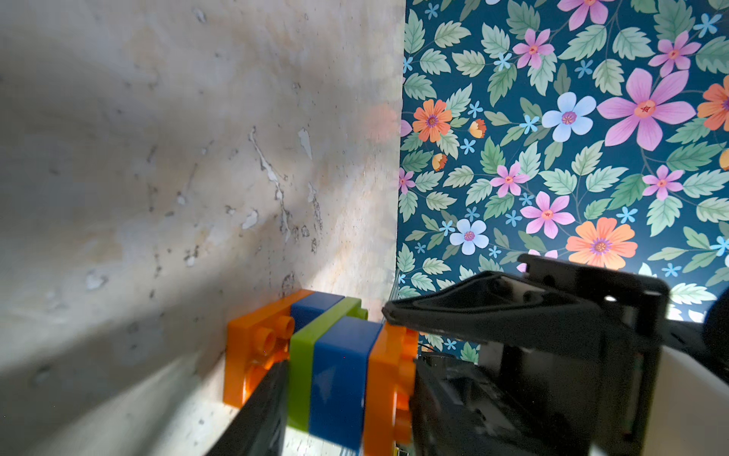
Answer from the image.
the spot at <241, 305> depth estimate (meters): 0.110
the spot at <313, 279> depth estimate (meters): 0.179
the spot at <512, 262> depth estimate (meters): 0.652
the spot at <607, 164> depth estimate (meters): 0.538
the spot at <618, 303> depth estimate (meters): 0.097
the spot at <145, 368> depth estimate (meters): 0.073
